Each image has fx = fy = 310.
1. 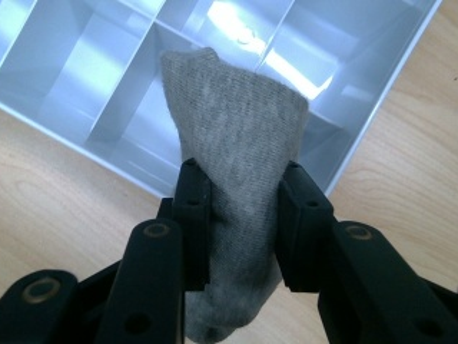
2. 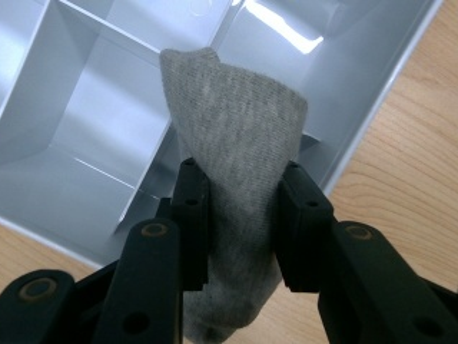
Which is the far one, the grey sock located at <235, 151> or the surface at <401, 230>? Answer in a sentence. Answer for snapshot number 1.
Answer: Of the grey sock located at <235, 151> and the surface at <401, 230>, the one farther from the camera is the surface at <401, 230>.
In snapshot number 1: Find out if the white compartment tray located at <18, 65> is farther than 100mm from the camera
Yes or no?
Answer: yes
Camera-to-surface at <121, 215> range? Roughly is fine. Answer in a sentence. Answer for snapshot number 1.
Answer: The camera is separated from the surface at <121, 215> by 225mm.
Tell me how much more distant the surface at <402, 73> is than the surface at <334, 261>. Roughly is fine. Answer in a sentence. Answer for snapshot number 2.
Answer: With the surface at <334, 261> set to zero depth, the surface at <402, 73> sits at 118mm.
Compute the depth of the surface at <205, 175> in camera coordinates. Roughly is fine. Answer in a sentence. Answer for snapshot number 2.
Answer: Looking through the camera, the surface at <205, 175> is about 91mm away.
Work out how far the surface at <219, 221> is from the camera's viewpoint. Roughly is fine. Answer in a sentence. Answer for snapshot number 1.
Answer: Seen from the camera, the surface at <219, 221> lies at a depth of 90mm.
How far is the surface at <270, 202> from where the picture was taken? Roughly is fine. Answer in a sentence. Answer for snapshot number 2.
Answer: In camera coordinates, the surface at <270, 202> has a depth of 89mm.
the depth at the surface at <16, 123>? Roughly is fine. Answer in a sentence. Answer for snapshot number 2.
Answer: The picture puts the surface at <16, 123> at a depth of 130mm.
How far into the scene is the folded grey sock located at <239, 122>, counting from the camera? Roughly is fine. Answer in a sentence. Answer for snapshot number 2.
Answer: The distance from the camera to the folded grey sock located at <239, 122> is 84mm.
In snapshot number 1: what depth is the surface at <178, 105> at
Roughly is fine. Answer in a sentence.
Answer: The estimated depth of the surface at <178, 105> from the camera is 88mm.
